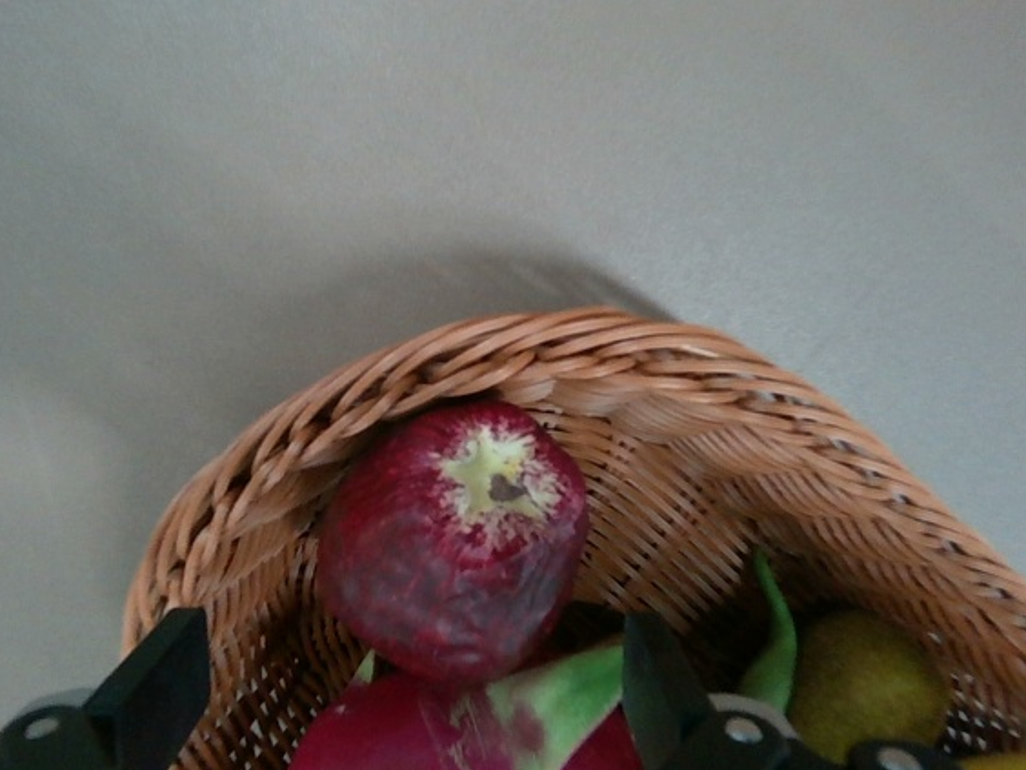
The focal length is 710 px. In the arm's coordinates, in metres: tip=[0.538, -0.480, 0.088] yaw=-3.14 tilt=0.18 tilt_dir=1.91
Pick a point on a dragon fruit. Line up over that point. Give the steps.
Dragon fruit: pixel (419, 759)
Going straight down, the gripper lands at: (416, 640)
Error right in the picture ≈ 0.000 m
Error up in the picture ≈ -0.038 m
Picture right, in the arm's axes = (cos(yaw), sin(yaw)) = (cos(-3.14), sin(-3.14)) = (-1.000, -0.002)
Picture up, in the arm's axes = (-sin(yaw), cos(yaw)) = (0.002, -1.000)
Move = error right * picture right + error up * picture up = 0.000 * (-1.000, -0.002) + (-0.038) * (0.002, -1.000) = (0.000, 0.038) m
Goal = tip + move = (0.538, -0.480) + (0.000, 0.038) = (0.538, -0.442) m
Length of the move = sqrt(0.000^2 + 0.038^2) = 0.038 m
Already lined up (within 0.02 m)? 0.038 >= 0.02, so no
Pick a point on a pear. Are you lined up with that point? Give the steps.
Pear: pixel (865, 679)
Going straight down, the gripper lands at: (416, 640)
Error right in the picture ≈ 0.137 m
Error up in the picture ≈ -0.043 m
Picture right, in the arm's axes = (cos(yaw), sin(yaw)) = (cos(-3.14), sin(-3.14)) = (-1.000, -0.002)
Picture up, in the arm's axes = (-sin(yaw), cos(yaw)) = (0.002, -1.000)
Move = error right * picture right + error up * picture up = 0.137 * (-1.000, -0.002) + (-0.043) * (0.002, -1.000) = (-0.137, 0.043) m
Goal = tip + move = (0.538, -0.480) + (-0.137, 0.043) = (0.401, -0.437) m
Length of the move = sqrt((-0.137)^2 + 0.043^2) = 0.144 m
Lined up (within 0.02 m)? 0.144 >= 0.02, so no
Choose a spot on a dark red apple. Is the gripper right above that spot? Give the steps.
Dark red apple: pixel (452, 541)
Going straight down, the gripper lands at: (416, 640)
Error right in the picture ≈ 0.009 m
Error up in the picture ≈ 0.026 m
Picture right, in the arm's axes = (cos(yaw), sin(yaw)) = (cos(-3.14), sin(-3.14)) = (-1.000, -0.002)
Picture up, in the arm's axes = (-sin(yaw), cos(yaw)) = (0.002, -1.000)
Move = error right * picture right + error up * picture up = 0.009 * (-1.000, -0.002) + 0.026 * (0.002, -1.000) = (-0.009, -0.026) m
Goal = tip + move = (0.538, -0.480) + (-0.009, -0.026) = (0.529, -0.506) m
Length of the move = sqrt((-0.009)^2 + (-0.026)^2) = 0.028 m
Lined up (within 0.02 m)? 0.028 >= 0.02, so no
